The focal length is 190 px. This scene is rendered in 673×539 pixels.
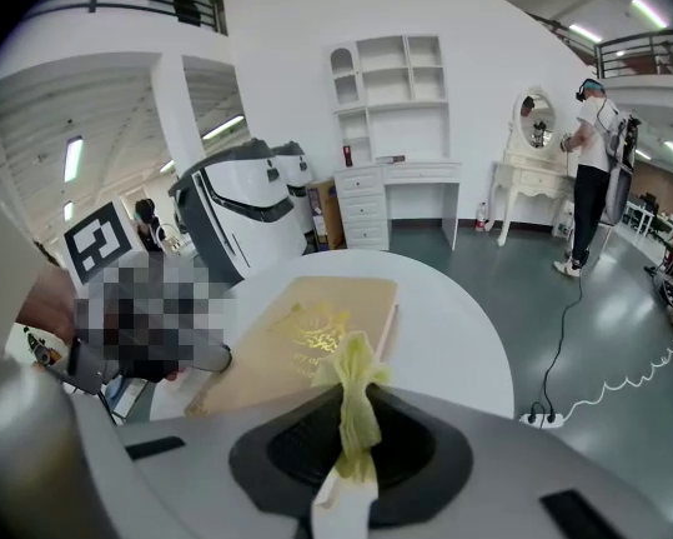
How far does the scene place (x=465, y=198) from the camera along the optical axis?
172.9 cm

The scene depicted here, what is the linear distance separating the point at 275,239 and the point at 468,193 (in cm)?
195.7

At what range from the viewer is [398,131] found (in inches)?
62.43

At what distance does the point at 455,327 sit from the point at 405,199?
205.4 centimetres

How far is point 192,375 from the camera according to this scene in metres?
0.215

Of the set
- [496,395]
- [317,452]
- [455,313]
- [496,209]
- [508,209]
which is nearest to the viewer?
[317,452]

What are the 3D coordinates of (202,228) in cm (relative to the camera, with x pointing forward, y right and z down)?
(110.9, -86.4, -28.0)

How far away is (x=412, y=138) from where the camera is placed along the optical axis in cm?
158.2

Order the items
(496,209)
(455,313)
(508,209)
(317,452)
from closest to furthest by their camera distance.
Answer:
(317,452) → (455,313) → (508,209) → (496,209)

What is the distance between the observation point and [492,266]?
1230mm

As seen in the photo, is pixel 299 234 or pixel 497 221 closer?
pixel 299 234

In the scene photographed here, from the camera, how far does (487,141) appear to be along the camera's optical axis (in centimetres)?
135.9

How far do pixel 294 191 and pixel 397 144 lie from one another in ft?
3.617

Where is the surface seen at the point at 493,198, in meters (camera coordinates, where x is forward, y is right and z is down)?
(1.556, 1.617, -0.802)

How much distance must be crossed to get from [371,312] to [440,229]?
2.118m

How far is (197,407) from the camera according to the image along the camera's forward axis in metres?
0.139

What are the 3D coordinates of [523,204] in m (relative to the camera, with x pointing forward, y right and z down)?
(1.510, 2.069, -0.811)

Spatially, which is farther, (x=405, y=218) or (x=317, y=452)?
(x=405, y=218)

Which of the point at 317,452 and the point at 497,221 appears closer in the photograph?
the point at 317,452

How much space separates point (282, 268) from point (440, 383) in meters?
0.365

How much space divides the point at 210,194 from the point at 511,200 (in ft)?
7.445

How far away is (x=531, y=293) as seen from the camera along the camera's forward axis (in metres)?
0.913

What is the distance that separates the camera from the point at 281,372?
0.498 feet
